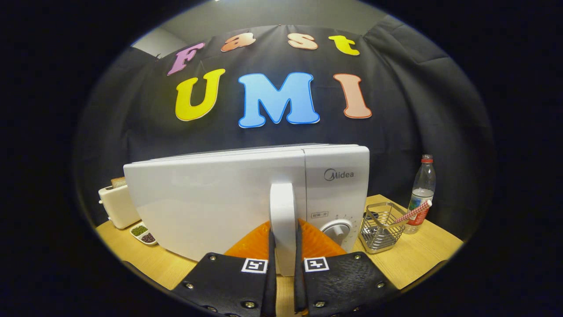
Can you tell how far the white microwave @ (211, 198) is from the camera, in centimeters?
approximately 12.7 centimeters
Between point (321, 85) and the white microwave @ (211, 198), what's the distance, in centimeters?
approximately 65.6 centimeters
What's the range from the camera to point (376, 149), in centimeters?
approximately 56.4 centimeters
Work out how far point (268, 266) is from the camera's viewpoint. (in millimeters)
approximately 61 millimeters
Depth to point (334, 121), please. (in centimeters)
approximately 55.7 centimeters
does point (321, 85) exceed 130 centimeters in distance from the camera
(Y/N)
N
